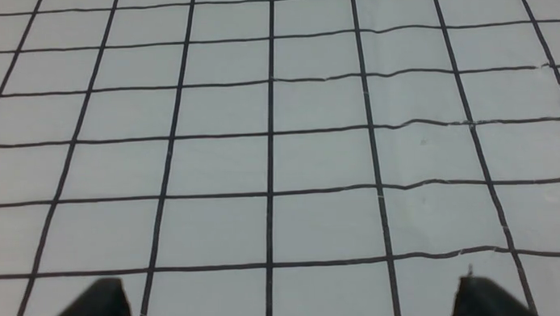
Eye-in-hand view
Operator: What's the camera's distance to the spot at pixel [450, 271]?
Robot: 28.4 cm
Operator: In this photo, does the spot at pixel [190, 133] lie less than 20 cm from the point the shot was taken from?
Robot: no
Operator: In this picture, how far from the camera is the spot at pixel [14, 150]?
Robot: 35.1 cm
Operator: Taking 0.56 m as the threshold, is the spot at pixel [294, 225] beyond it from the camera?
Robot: no
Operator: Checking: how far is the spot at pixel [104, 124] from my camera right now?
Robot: 36.1 cm
